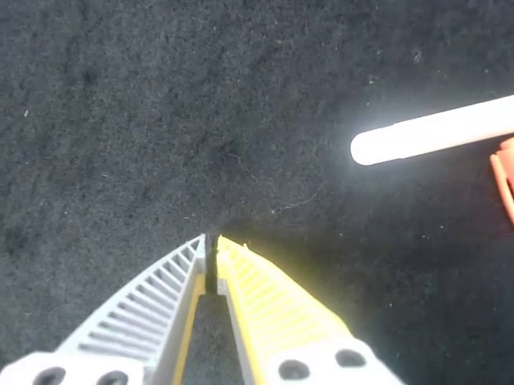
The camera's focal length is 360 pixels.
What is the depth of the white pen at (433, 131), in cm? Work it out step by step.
Actual span ≈ 1.4 cm
Edges: (429, 114), (438, 150)
Apparent span = sqrt((438 - 429)^2 + (150 - 114)^2) = 37 px
Distance from the camera = focal length * actual span / apparent span = 360 * 1.4 / 37 = 13.6 cm
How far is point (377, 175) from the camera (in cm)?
14.2
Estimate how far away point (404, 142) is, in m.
0.14
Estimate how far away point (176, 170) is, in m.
0.15
